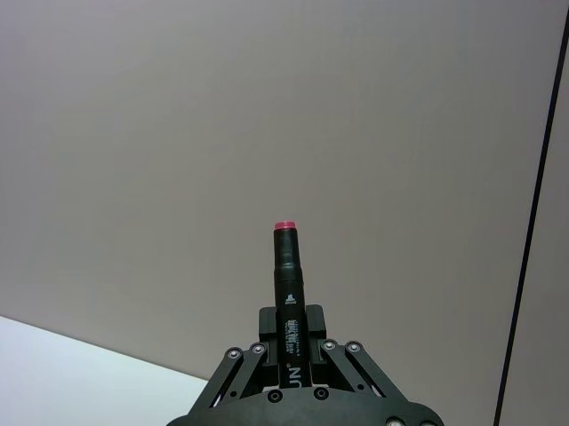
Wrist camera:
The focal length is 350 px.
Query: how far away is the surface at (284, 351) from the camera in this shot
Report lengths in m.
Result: Depth: 0.144 m.
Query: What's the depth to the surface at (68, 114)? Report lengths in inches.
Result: Around 18.2 in.
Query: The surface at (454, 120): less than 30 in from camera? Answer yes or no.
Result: yes
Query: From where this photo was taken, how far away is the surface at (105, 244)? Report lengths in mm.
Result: I'd estimate 475 mm.
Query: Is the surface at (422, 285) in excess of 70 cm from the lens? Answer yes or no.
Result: no
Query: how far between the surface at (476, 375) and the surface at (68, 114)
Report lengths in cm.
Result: 56.3 cm
